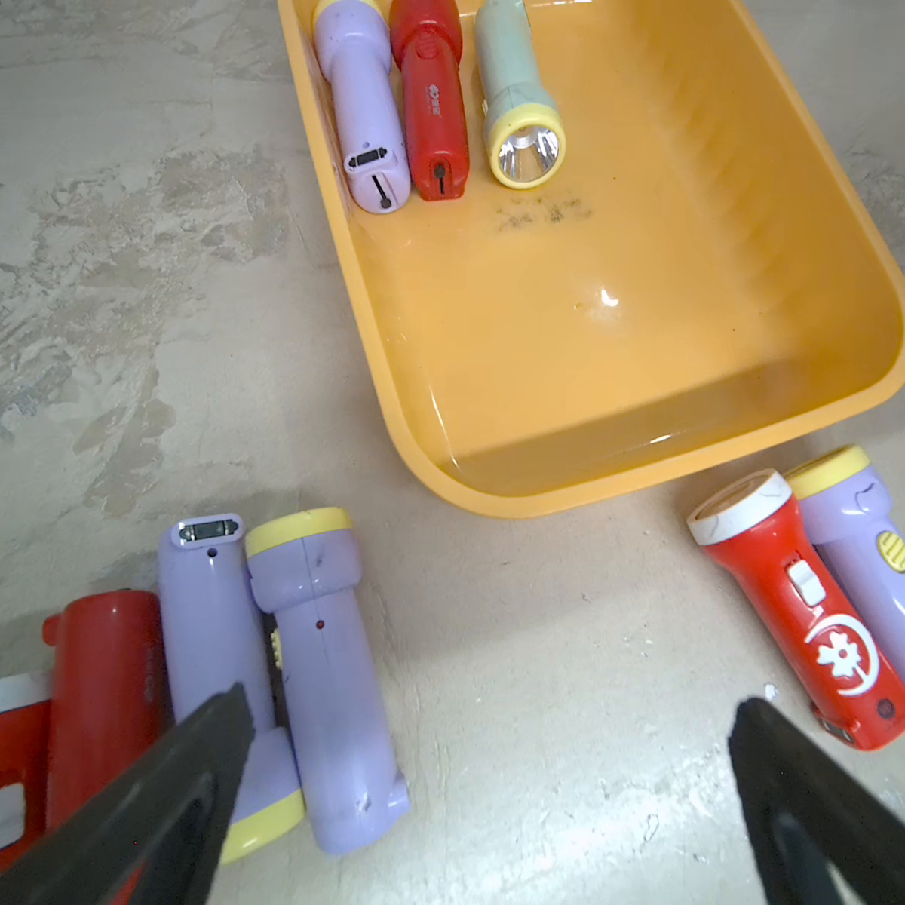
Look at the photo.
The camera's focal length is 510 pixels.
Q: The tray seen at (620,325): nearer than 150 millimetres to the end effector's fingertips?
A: No
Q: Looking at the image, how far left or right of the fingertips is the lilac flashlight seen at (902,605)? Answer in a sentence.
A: To be in line with the lilac flashlight seen at (902,605), the fingertips should slide 182 millimetres to the right.
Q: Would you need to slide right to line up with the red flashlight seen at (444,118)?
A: No
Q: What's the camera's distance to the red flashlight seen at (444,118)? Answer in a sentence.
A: The camera sees the red flashlight seen at (444,118) at a depth of 286 millimetres.
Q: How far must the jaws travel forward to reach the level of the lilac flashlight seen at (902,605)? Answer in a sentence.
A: The gripper's remaining advance to be level with the lilac flashlight seen at (902,605) is 109 millimetres.
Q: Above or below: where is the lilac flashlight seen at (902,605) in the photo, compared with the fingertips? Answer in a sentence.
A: In the photo, the lilac flashlight seen at (902,605) is above the fingertips.
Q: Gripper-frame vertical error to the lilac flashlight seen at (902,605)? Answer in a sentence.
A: The TCP, moving up or down in the gripper frame to center on the lilac flashlight seen at (902,605), needs to go 76 millimetres down.
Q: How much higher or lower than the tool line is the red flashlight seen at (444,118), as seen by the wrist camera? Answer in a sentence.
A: To line the gripper up with the red flashlight seen at (444,118) in its own frame, it must move 111 millimetres up.
